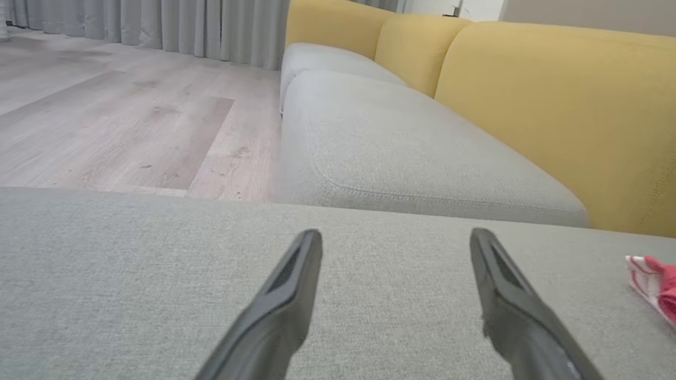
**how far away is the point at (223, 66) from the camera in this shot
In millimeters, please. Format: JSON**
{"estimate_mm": 3193}

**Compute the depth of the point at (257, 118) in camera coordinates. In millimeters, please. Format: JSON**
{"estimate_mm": 1984}

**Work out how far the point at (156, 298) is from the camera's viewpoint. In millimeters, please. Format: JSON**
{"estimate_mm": 235}

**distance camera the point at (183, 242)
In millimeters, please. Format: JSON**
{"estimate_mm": 298}

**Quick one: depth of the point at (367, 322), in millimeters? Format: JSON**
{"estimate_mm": 231}

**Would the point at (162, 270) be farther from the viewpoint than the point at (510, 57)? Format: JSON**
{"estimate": false}

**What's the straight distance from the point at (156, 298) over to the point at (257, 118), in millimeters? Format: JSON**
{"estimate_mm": 1822}

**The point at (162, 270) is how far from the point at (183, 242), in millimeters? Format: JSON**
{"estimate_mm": 39}

